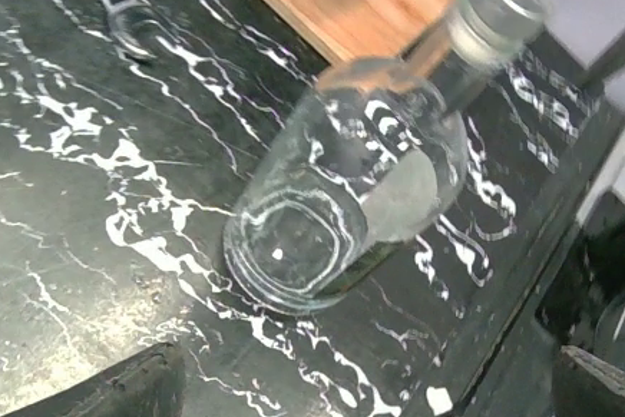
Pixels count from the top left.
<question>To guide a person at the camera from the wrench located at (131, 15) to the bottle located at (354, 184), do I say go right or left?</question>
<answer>Right.</answer>
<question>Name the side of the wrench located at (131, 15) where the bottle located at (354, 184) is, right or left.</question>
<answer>Right.</answer>
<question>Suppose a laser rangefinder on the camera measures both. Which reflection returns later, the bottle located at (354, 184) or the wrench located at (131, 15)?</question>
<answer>The wrench.</answer>
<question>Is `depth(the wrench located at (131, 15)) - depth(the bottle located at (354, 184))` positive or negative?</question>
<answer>Positive.</answer>
